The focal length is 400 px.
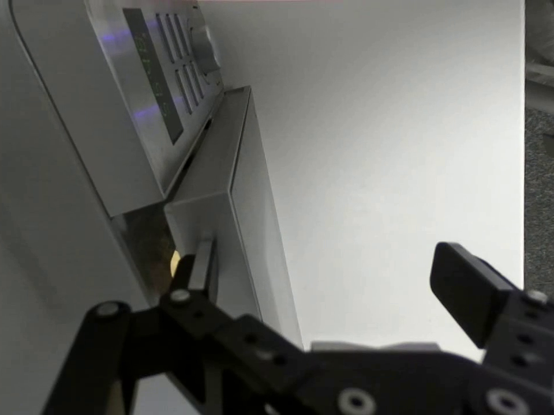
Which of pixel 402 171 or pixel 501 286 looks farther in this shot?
pixel 402 171

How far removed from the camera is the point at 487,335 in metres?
0.131

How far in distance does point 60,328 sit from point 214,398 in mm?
107

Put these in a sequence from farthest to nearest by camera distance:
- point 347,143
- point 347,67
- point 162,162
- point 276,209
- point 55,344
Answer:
point 276,209, point 347,143, point 347,67, point 55,344, point 162,162

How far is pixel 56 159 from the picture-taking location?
13.4 cm

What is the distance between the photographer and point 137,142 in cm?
13.4

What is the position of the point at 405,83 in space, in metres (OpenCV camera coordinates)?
(0.119, -0.116, 0.379)

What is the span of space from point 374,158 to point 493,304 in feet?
0.971

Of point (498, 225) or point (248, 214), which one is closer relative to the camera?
point (248, 214)

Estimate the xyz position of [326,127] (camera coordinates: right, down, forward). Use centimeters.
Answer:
(4.8, -7.9, 39.4)

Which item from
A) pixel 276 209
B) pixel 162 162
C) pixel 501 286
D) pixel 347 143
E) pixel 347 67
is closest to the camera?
pixel 501 286

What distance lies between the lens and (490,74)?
14.93 inches

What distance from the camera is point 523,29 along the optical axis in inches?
14.37

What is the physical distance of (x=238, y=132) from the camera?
226 mm

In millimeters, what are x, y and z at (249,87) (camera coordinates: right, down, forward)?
(-25, -110, 359)

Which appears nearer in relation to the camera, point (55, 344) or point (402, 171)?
point (55, 344)

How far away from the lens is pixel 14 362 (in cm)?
17.6

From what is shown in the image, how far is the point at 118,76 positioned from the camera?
12.8 cm

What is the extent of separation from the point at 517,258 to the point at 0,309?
0.500 m

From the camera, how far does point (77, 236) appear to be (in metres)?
0.147

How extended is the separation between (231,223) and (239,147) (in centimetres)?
6.4

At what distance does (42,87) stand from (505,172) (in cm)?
43.1
